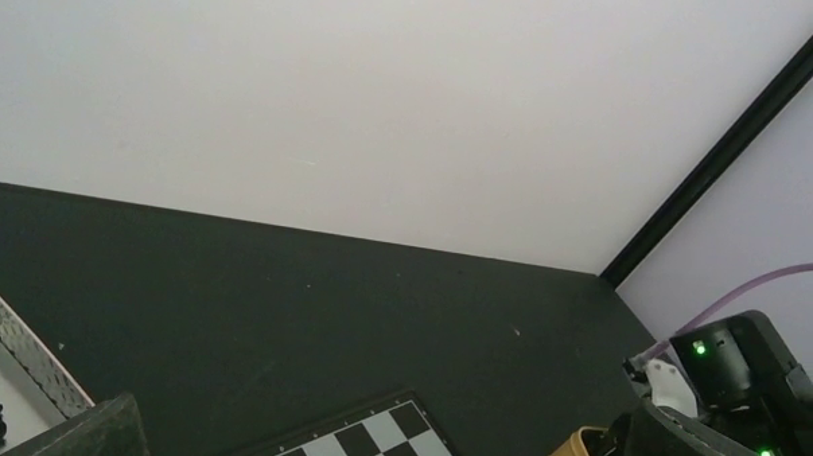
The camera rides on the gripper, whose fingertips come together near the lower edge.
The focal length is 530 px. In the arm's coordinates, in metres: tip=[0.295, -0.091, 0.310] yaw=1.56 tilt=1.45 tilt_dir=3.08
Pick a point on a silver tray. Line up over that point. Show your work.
Silver tray: at (3, 367)
Going straight down, the gripper lands: below the image
Error right in the image ≈ -0.174 m
Error up in the image ≈ 0.202 m
Image right, in the arm's axes = (cos(yaw), sin(yaw)) = (cos(1.56), sin(1.56)) = (0.011, 1.000)
Image up, in the arm's axes = (-sin(yaw), cos(yaw)) = (-1.000, 0.011)
Move = error right × image right + error up × image up = -0.174 × (0.011, 1.000) + 0.202 × (-1.000, 0.011) = (-0.204, -0.172) m
Goal = tip + move = (0.295, -0.091) + (-0.204, -0.172) = (0.091, -0.263) m
Distance to move = √((-0.204)² + (-0.172)²) = 0.267 m
Lined up before the move (within 0.02 m)? 0.267 ≥ 0.02, so no
